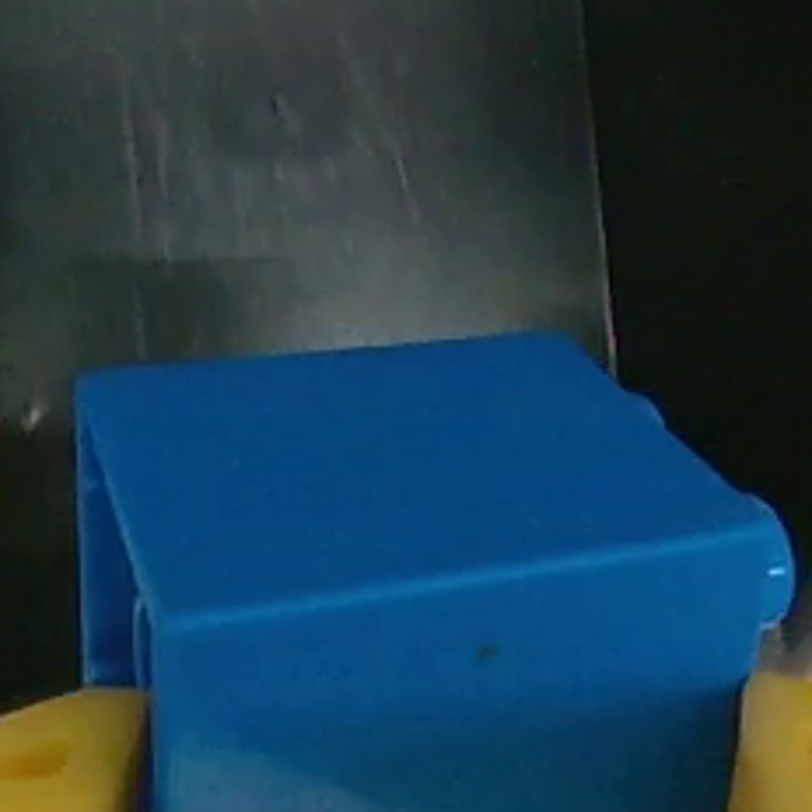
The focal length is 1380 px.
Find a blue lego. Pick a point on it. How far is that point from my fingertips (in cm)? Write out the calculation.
Where the fingertips would meet: at (429, 763), depth ≈ 9.4 cm
Blue lego: at (435, 614), depth ≈ 7.8 cm
Forward = object depth - fingertip depth = 7.8 - 9.4 = -1.6 cm
Right of the fingertips ≈ 0.0 cm
Down from the fingertips ≈ -1.4 cm
Straight-line distance = √(forward² + right² + down²) = √((-1.6)² + 0.0² + (-1.4)²) = 2.1 cm
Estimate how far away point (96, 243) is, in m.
0.197
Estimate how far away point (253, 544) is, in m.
0.081
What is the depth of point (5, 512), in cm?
19.3
